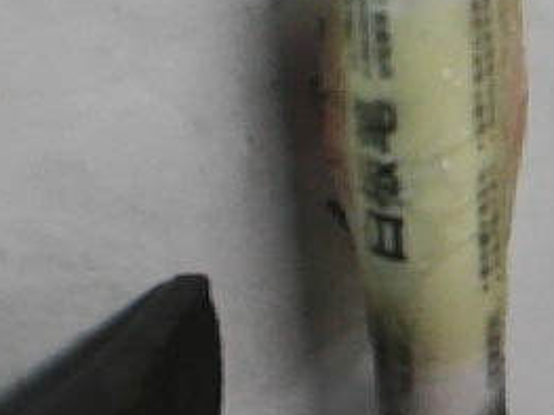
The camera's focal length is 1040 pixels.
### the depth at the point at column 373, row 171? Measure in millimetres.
Roughly 104 mm.

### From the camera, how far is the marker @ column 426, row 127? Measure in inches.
Roughly 3.9 in.

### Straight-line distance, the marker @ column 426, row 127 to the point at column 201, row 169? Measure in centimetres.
Roughly 2.9 cm.

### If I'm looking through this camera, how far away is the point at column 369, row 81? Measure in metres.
Roughly 0.100 m.

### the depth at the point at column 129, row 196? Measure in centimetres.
Roughly 11.4 cm.

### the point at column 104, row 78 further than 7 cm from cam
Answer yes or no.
Yes.

